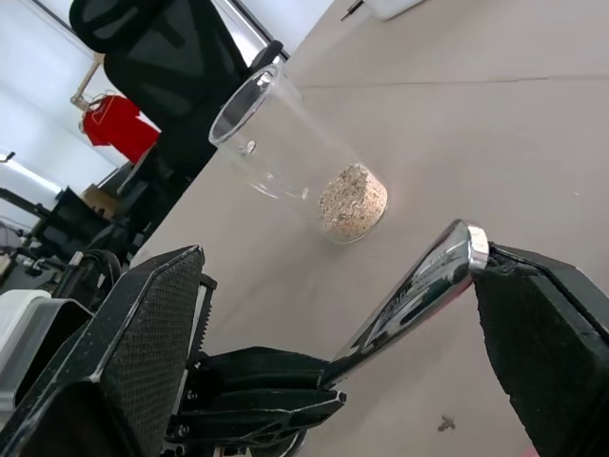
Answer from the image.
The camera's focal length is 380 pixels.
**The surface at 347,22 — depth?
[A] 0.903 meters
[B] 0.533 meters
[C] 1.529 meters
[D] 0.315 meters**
[B]

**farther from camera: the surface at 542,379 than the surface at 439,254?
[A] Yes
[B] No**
[B]

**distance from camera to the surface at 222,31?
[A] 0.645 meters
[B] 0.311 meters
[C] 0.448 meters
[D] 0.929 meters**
[D]

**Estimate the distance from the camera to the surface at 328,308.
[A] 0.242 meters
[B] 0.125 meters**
[A]

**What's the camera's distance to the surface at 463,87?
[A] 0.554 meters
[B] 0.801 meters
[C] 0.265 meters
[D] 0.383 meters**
[C]

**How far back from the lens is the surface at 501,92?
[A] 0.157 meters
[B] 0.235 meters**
[B]

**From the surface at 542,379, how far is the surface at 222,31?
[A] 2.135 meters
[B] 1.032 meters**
[B]

